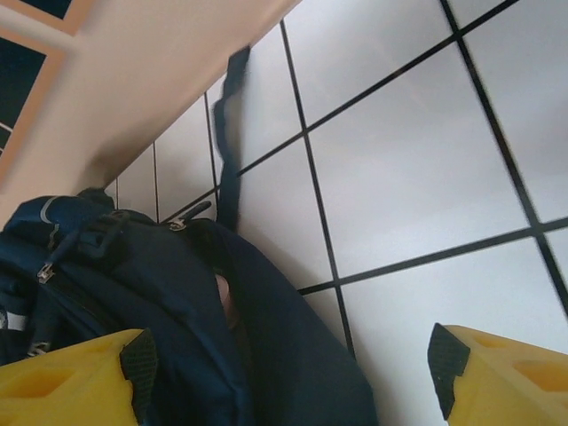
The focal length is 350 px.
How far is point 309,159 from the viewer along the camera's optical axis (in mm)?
227

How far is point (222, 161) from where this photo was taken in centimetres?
29.1

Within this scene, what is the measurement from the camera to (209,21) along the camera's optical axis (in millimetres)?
283

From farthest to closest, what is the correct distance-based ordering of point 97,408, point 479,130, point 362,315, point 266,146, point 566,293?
point 266,146 > point 362,315 > point 479,130 > point 566,293 > point 97,408

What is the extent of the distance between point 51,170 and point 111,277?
331mm

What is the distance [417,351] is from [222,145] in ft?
0.696

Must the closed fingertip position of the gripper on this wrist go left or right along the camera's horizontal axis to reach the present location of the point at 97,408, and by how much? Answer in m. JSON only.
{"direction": "left", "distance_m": 0.038}

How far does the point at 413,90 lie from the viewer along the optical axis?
0.183 meters

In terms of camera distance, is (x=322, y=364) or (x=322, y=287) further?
(x=322, y=287)

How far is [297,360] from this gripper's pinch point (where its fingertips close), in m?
0.092

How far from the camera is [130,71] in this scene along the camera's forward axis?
1.050ft

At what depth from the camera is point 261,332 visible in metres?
0.190

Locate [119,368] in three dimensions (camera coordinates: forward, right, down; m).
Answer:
(0.075, -0.036, 0.033)

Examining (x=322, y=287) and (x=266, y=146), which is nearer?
(x=322, y=287)

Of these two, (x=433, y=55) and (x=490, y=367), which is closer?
(x=490, y=367)

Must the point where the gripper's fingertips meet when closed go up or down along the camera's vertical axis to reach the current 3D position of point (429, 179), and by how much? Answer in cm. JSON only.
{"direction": "up", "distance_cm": 5.3}

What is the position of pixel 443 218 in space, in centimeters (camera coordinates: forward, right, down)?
(16.5, 7.5, 0.1)

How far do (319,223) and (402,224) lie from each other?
2.11 inches

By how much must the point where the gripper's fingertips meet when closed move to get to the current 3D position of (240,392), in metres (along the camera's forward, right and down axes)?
(0.068, -0.022, 0.047)

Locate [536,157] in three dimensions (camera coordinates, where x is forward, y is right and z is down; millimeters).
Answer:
(142, 103, -24)

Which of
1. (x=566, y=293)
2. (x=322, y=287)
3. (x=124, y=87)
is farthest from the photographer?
(x=124, y=87)

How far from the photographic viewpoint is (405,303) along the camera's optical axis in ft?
0.566

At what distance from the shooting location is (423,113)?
177mm

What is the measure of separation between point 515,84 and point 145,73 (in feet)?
0.973

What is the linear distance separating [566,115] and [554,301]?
0.073 m

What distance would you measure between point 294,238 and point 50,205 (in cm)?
19.1

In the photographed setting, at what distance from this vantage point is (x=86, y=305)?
0.195 metres
